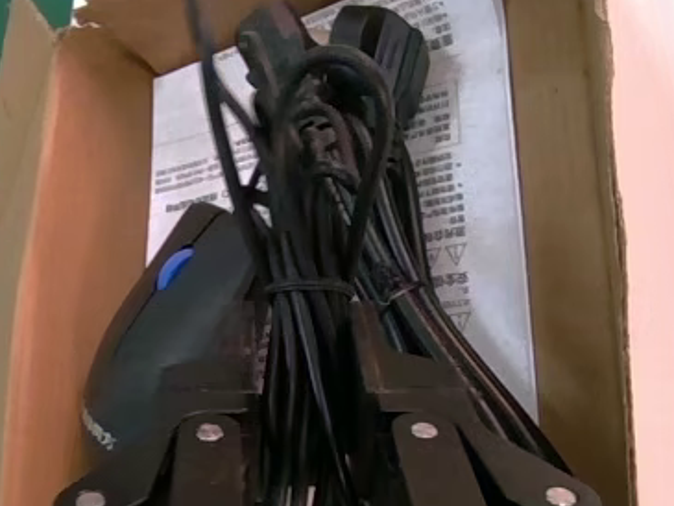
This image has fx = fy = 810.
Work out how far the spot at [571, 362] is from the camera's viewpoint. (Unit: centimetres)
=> Looks like 23.5 centimetres.
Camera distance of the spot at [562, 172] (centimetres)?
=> Its depth is about 25.3 centimetres.
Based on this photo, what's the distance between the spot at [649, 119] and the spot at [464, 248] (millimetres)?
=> approx 66 millimetres
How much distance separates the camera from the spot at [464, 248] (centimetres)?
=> Depth: 26.2 centimetres.
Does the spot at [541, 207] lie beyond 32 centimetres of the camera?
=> No
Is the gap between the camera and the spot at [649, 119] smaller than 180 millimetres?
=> No
